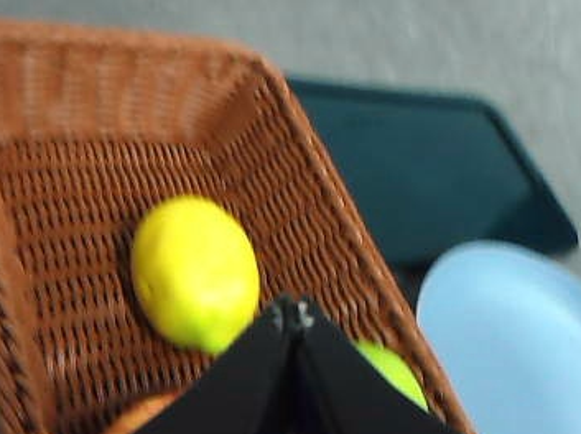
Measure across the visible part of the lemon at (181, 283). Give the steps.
Real span: about 6.0 cm
Edges: (147, 318), (240, 225)
Apparent span = sqrt((240 - 147)^2 + (318 - 225)^2) = 132 px
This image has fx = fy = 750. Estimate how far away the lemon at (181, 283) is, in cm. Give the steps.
Depth = focal length * real span / apparent span = 750 * 6.0 / 132 = 34.1 cm
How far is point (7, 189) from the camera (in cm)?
36.5
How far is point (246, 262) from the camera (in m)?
0.341
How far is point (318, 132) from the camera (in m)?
0.524
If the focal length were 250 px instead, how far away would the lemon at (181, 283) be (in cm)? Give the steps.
Depth = focal length * real span / apparent span = 250 * 6.0 / 132 = 11.4 cm
